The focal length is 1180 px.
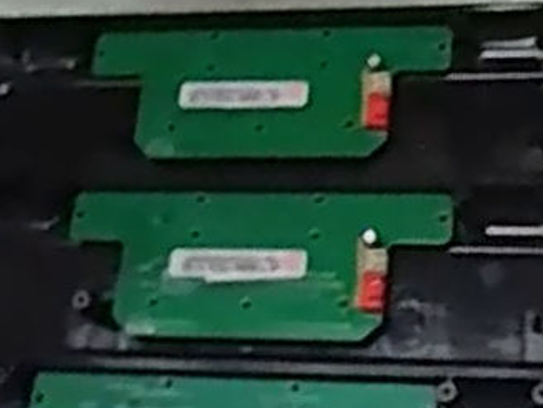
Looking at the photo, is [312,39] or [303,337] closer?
[303,337]

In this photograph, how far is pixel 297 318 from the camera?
1.340ft

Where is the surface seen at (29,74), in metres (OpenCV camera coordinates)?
(-0.095, -0.051, 0.478)

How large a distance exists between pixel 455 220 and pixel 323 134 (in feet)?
0.196

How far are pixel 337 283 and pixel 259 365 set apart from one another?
0.038m

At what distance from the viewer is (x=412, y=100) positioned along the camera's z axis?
17.19 inches

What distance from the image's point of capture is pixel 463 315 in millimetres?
402

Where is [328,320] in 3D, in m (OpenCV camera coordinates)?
(0.020, 0.040, 0.406)

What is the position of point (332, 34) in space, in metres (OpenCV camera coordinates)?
(0.023, -0.064, 0.448)

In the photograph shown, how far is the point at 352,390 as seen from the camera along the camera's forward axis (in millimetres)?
393

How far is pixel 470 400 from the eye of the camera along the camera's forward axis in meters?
0.382

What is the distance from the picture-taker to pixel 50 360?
42.4cm

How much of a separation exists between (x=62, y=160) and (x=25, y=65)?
5.2 centimetres

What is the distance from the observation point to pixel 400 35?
439 mm

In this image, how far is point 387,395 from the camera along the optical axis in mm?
388

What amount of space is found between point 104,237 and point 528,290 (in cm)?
15.5

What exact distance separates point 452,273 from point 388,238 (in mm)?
25

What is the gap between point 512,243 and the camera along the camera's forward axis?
0.406m

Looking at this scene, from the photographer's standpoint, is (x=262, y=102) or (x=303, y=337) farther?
(x=262, y=102)
